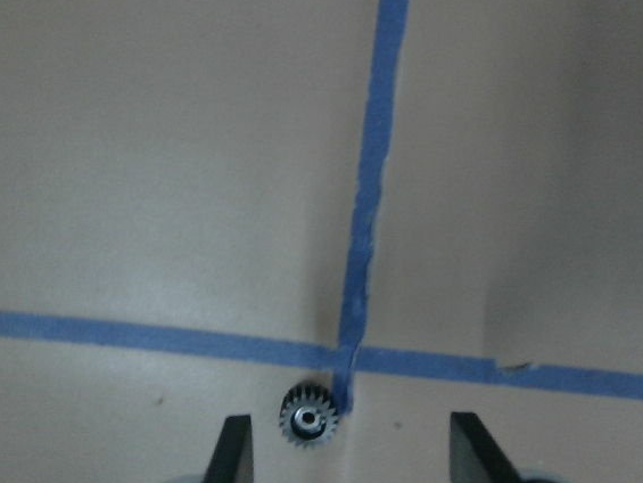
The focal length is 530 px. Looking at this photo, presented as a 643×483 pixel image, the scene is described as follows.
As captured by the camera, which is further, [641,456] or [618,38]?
[641,456]

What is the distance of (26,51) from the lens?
18.6 cm

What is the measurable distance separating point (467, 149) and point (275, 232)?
0.242 ft

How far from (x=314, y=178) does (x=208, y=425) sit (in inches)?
4.07

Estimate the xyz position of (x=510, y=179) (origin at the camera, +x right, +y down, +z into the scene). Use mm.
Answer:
(67, -22, 189)

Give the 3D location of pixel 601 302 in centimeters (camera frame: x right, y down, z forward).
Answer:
(10.2, 2.2, 19.4)

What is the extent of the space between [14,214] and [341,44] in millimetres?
134

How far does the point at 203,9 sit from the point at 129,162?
59 mm

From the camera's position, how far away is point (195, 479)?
20.6 cm

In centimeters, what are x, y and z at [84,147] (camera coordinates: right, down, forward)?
(-8.5, -3.4, 19.0)

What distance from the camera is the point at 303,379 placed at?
20.0cm

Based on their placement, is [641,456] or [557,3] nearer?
[557,3]

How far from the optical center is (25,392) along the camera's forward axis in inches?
8.00

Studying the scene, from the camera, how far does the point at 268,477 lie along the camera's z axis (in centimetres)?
20.6

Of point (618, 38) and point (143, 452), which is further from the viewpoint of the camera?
point (143, 452)

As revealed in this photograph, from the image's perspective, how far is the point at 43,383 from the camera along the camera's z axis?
202 mm

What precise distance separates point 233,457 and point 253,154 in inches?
4.10

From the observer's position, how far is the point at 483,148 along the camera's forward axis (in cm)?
18.8

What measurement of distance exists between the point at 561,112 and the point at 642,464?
13.7 centimetres

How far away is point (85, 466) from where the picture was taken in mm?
207

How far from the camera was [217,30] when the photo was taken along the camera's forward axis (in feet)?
0.602
